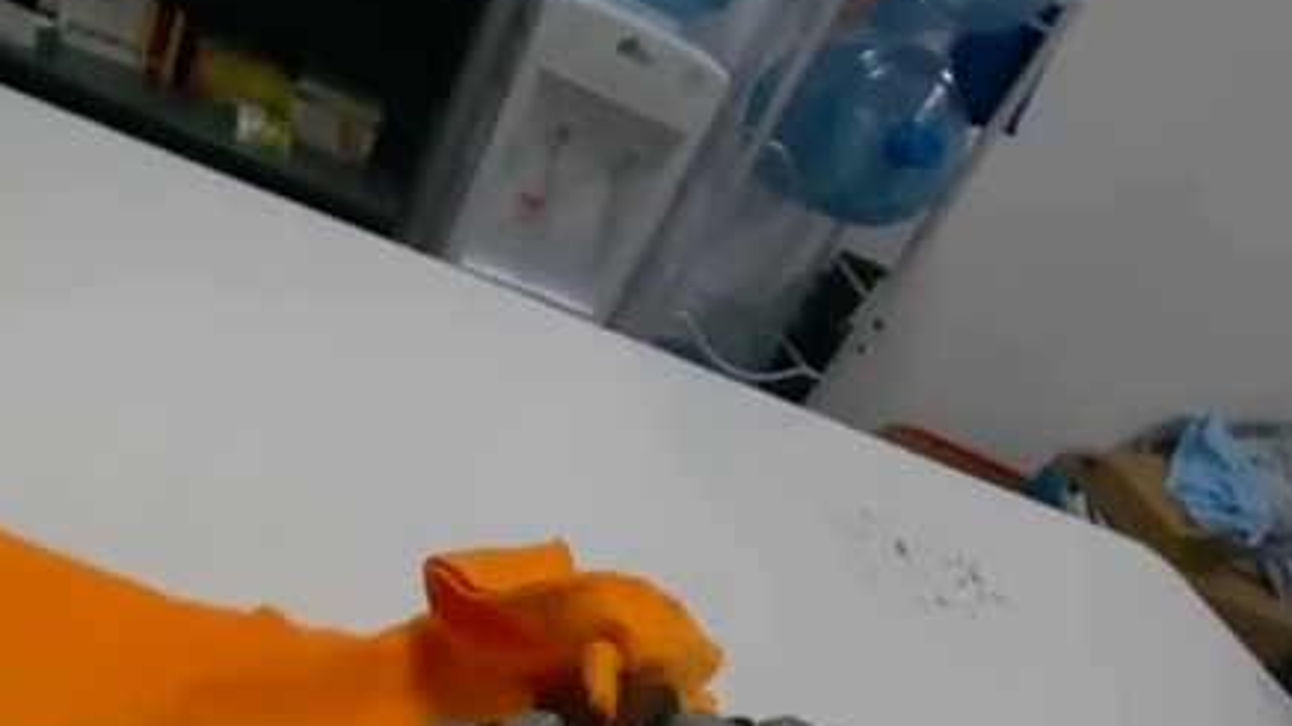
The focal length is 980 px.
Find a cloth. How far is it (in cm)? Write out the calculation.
Pixel: (1213, 481)
Edge pixels: (1180, 435), (1259, 543)
Span in pixels = √((1259 − 1180)² + (543 − 435)²) = 134 px
Actual span ≈ 27.4 cm
Distance = focal length × actual span ÷ span in pixels = 980 × 27.4 ÷ 134 = 200.4 cm
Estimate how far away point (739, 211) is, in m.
1.89
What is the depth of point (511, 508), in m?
0.45
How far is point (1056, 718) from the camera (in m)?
0.52
